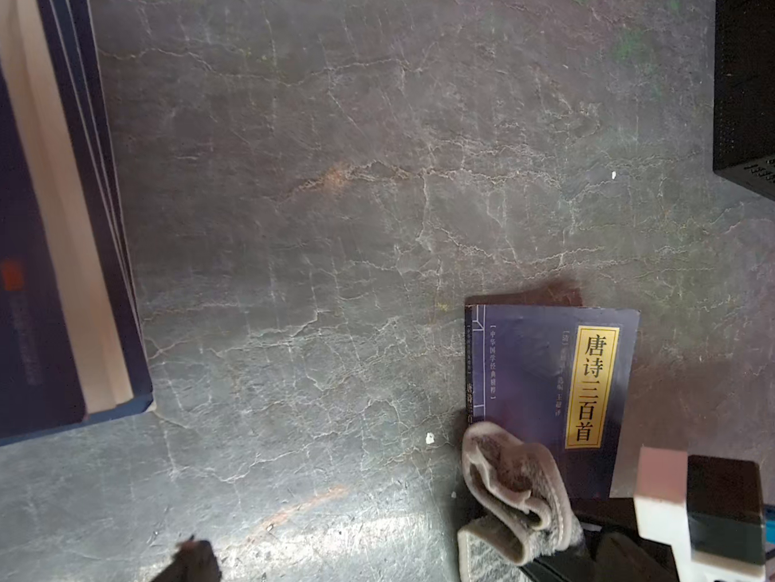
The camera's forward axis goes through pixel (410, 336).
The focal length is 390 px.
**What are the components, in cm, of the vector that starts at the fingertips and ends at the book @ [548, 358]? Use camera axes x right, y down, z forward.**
[10.6, -3.6, 19.9]

